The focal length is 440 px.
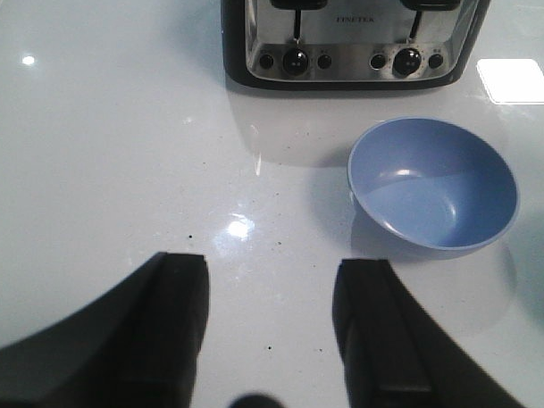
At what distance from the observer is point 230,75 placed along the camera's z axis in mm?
475

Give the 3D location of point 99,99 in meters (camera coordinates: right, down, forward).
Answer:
(-0.189, -0.115, 0.481)

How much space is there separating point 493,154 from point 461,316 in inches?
5.43

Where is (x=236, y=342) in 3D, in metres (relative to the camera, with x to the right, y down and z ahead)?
(-0.027, 0.103, 0.334)

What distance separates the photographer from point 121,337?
3.22 inches

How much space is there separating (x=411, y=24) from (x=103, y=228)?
0.345m

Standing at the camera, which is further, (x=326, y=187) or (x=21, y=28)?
(x=21, y=28)

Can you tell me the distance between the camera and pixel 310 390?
1.037 ft

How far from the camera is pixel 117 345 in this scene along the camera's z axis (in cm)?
8.0

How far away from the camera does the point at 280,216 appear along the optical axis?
397 millimetres

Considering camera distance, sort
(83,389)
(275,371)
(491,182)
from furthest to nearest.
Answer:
(491,182) > (275,371) > (83,389)

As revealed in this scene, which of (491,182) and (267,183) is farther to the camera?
(267,183)

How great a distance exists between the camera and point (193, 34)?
0.550m

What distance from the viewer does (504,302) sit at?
13.91 inches

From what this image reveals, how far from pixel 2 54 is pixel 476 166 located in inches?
21.27

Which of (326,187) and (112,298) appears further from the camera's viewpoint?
(326,187)

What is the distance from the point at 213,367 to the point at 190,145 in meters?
0.218

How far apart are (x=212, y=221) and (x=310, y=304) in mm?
114

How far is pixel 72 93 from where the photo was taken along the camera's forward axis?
1.595ft

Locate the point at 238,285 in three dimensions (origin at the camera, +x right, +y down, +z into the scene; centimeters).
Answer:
(-2.7, 6.6, 35.9)

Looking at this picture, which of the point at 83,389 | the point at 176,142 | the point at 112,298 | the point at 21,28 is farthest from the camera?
the point at 21,28

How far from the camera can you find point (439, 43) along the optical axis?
17.19 inches

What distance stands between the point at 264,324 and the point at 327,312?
0.050 m
